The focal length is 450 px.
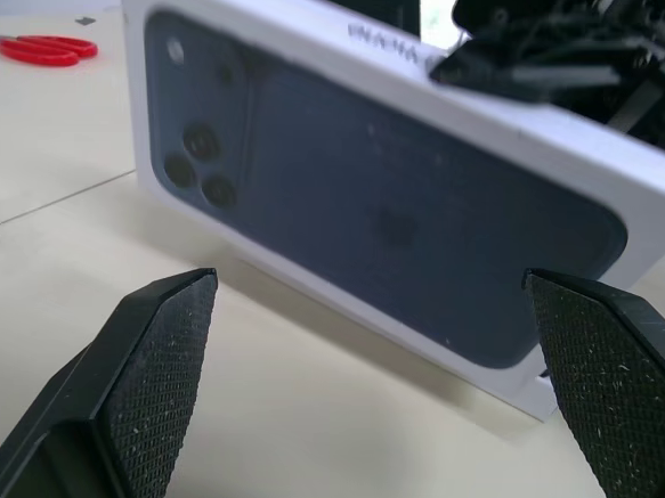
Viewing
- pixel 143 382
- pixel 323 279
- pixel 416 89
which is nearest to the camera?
pixel 143 382

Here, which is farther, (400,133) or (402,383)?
(402,383)

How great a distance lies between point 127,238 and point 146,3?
133mm

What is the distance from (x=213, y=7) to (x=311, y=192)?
6.6 cm

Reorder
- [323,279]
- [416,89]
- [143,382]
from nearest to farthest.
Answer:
[143,382]
[416,89]
[323,279]

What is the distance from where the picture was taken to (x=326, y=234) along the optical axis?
0.542 ft

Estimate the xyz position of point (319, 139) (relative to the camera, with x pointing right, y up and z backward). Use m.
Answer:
(-0.004, 0.036, -0.145)

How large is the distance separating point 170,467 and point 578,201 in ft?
0.373

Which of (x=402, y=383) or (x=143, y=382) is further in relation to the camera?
(x=402, y=383)

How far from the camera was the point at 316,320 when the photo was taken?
0.712ft

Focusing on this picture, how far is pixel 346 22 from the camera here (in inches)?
5.35

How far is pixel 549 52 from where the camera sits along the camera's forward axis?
0.117 meters

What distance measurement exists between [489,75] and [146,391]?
0.348 ft

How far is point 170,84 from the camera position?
0.161 m

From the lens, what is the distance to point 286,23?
13.0 cm

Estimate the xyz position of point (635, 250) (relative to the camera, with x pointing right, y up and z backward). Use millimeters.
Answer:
(82, 0, -120)

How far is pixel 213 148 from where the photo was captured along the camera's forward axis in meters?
0.169

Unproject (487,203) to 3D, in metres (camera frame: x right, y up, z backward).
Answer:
(0.045, 0.013, -0.130)

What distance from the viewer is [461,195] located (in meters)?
0.132

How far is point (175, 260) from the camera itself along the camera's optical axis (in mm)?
232

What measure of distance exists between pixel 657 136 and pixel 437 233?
0.074m

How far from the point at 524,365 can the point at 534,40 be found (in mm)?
106
